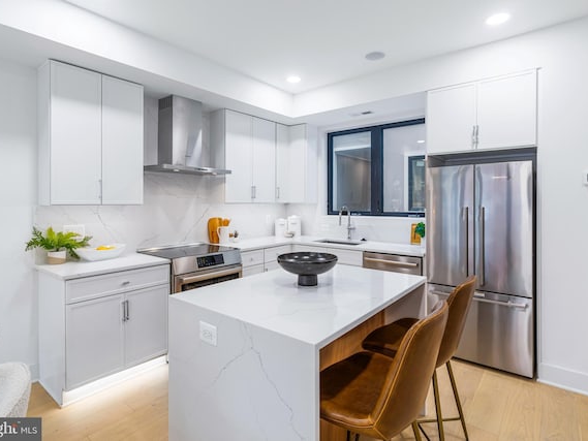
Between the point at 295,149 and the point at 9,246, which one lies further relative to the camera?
the point at 295,149

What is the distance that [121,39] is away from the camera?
2662mm

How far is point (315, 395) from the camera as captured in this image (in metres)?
1.20

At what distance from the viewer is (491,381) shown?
8.90ft

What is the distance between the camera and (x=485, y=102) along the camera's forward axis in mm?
2908

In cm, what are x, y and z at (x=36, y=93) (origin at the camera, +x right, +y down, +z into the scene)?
(-203, -101, 281)

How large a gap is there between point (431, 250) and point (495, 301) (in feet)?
2.11

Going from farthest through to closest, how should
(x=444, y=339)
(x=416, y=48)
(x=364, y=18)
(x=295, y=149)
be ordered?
(x=295, y=149)
(x=416, y=48)
(x=364, y=18)
(x=444, y=339)

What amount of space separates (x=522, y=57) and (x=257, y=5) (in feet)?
6.95

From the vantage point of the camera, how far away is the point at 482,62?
9.68 ft

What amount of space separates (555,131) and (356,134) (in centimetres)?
234

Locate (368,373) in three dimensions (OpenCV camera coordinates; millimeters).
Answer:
(333, 683, 1555)

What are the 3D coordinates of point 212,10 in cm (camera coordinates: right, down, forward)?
(-58, -149, 250)

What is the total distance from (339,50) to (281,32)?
58 centimetres

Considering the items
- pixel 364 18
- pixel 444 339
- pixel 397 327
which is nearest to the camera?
pixel 444 339

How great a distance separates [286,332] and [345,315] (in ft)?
1.02

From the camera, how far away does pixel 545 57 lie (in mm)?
2682

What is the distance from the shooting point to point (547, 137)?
8.85 ft

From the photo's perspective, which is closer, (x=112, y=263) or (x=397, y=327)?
(x=397, y=327)

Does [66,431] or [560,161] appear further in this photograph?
[560,161]

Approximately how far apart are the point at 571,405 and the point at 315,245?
2.53 metres

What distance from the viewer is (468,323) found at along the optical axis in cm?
298

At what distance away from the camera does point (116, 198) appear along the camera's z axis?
9.69 feet
